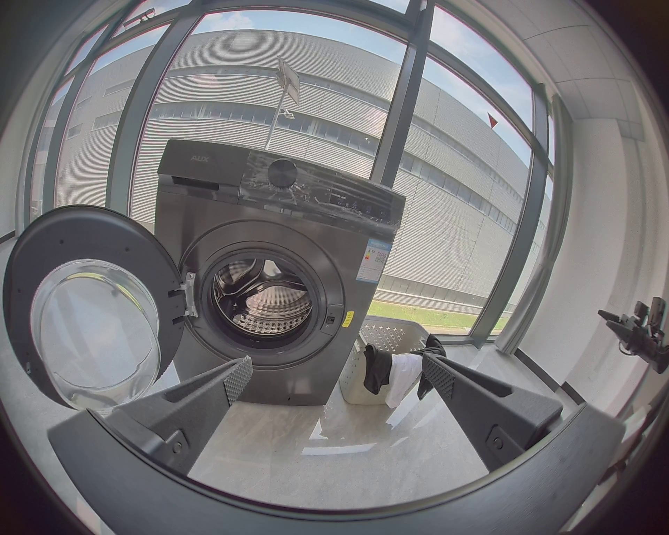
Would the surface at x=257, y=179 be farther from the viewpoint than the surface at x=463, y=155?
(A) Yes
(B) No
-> B
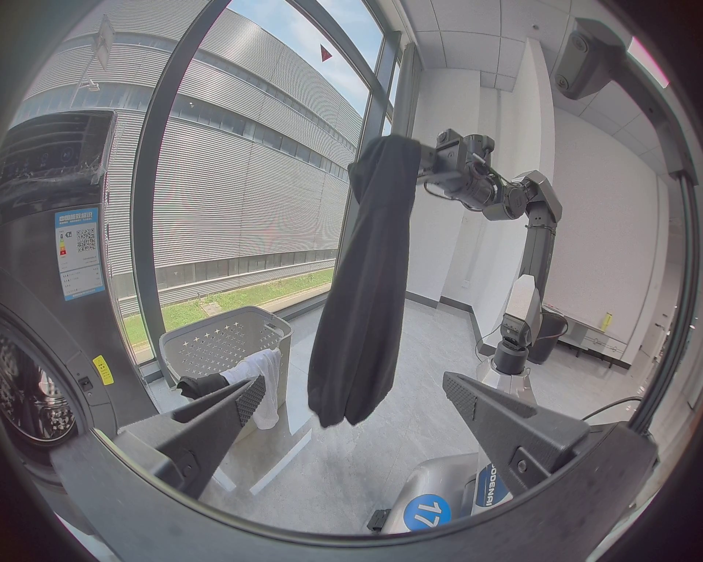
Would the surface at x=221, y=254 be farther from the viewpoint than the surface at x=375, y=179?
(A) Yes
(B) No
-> A
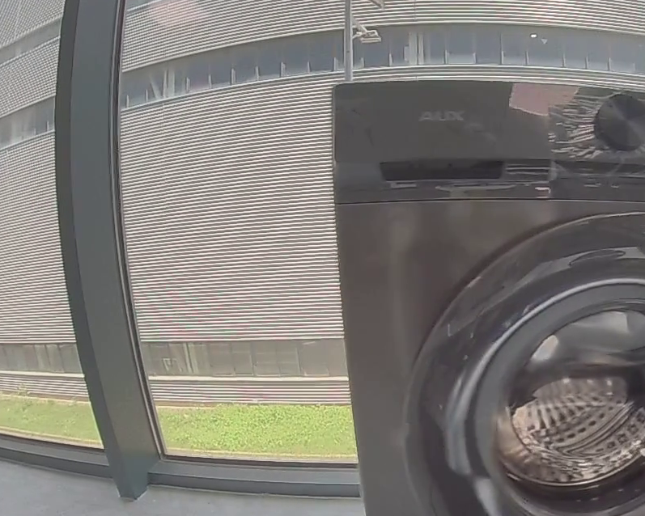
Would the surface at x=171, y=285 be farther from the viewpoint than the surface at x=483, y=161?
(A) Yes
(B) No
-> A
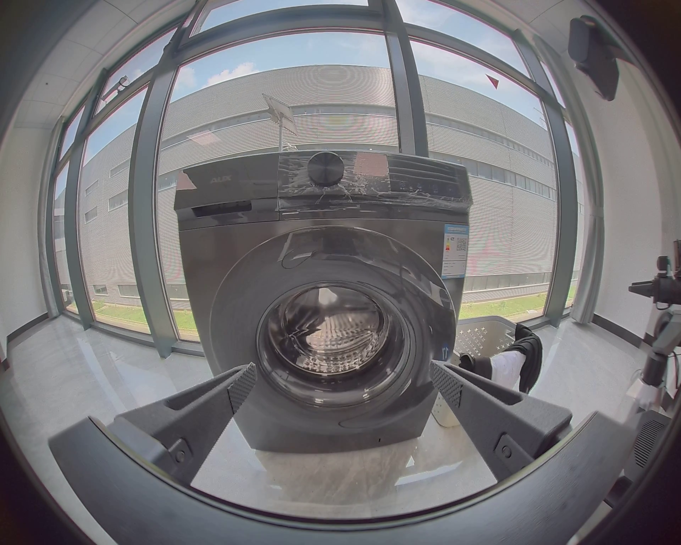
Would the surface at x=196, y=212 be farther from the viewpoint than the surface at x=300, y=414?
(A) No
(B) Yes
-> A
